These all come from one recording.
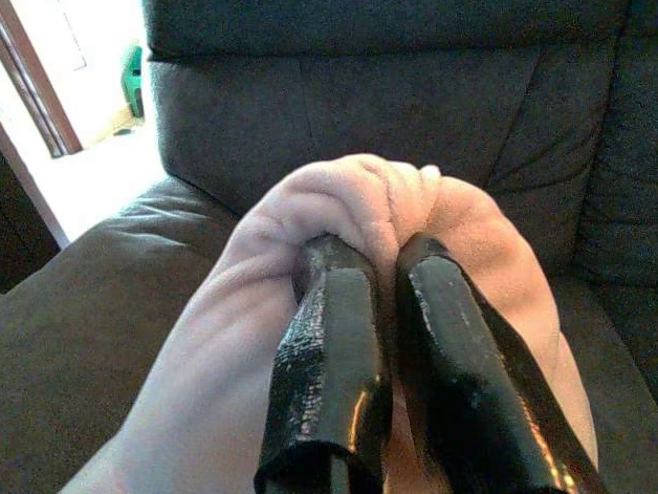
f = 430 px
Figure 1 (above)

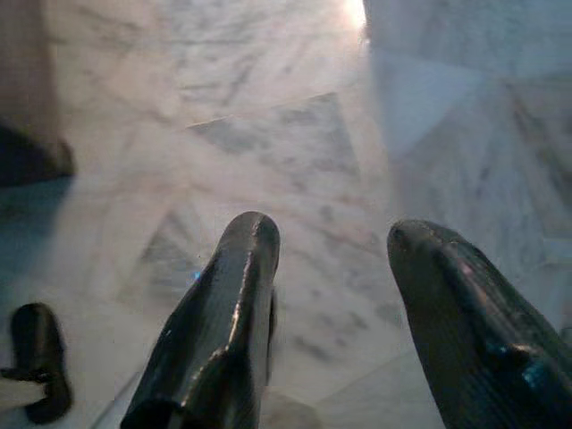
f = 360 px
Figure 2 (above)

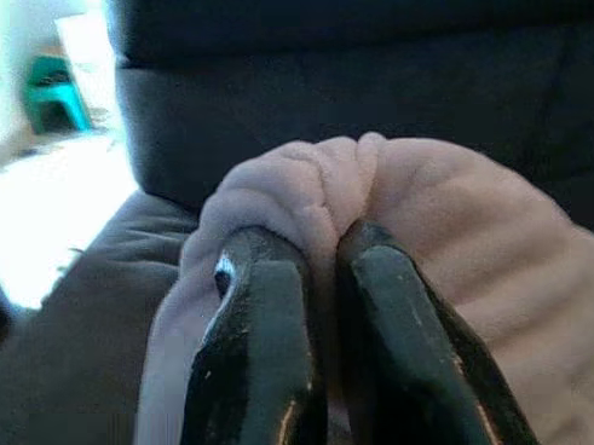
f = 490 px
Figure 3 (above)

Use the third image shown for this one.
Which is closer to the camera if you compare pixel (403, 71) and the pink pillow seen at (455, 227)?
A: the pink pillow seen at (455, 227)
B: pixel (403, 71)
A: the pink pillow seen at (455, 227)
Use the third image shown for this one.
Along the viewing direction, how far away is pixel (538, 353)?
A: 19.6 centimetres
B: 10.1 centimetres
B: 10.1 centimetres
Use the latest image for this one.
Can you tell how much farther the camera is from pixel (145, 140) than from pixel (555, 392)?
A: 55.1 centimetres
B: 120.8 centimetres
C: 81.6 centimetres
A: 55.1 centimetres
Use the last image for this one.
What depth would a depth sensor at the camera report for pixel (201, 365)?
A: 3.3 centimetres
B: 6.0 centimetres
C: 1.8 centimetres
B: 6.0 centimetres
